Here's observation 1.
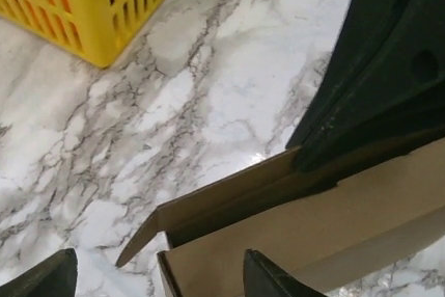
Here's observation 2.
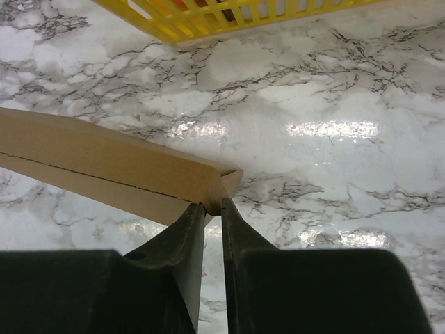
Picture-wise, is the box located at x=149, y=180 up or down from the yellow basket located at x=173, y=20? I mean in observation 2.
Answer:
down
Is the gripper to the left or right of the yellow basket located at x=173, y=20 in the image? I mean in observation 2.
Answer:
right
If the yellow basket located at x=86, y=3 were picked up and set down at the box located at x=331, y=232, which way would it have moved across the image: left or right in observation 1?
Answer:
right
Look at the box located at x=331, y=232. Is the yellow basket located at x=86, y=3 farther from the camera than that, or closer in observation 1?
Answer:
farther
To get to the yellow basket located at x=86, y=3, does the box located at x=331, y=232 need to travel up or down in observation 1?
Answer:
up
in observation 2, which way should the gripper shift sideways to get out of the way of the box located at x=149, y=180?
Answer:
right
